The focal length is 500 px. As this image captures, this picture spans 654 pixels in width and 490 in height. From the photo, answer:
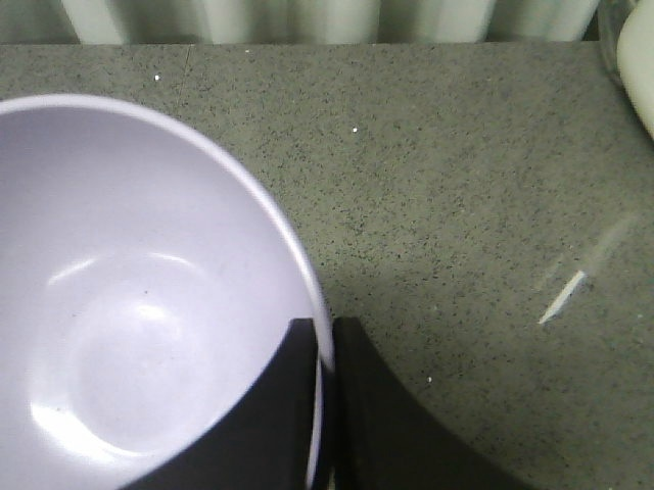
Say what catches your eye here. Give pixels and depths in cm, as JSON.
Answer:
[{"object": "bowl", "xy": [134, 306], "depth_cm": 16.8}]

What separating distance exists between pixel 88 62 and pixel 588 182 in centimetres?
49.5

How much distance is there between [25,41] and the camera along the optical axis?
0.55 m

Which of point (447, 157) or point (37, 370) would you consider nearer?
point (37, 370)

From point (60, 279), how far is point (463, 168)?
14.02 inches

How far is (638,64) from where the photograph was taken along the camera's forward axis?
440mm

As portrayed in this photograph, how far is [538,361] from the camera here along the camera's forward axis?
357 millimetres

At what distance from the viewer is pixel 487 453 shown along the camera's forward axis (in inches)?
12.83

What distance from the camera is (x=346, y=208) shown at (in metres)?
0.43

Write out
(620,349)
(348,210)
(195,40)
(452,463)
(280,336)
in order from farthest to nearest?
(195,40) → (348,210) → (620,349) → (280,336) → (452,463)

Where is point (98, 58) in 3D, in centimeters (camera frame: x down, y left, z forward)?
(-17.6, 23.6, 52.7)

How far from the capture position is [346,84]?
0.51 meters

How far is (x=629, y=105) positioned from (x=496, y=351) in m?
0.29

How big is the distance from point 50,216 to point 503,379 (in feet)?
0.99

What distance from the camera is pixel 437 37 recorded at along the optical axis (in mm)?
548

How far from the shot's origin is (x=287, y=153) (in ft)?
1.50

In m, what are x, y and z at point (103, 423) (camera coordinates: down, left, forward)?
(0.062, 0.071, 0.163)

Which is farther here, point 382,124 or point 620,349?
point 382,124
